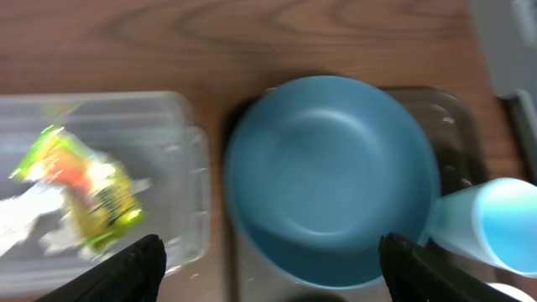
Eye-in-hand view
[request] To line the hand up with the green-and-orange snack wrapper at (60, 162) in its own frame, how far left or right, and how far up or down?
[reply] Move the gripper 19 cm left and 4 cm down.
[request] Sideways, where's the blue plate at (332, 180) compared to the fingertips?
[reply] Roughly 7 cm right.
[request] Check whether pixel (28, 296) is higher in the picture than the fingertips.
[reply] No.
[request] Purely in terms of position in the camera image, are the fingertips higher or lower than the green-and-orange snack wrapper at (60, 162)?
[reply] In the camera image, the fingertips appear lower than the green-and-orange snack wrapper at (60, 162).
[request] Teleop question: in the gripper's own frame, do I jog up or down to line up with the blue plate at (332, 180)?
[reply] In gripper coordinates, the vertical direction toward the blue plate at (332, 180) is down.
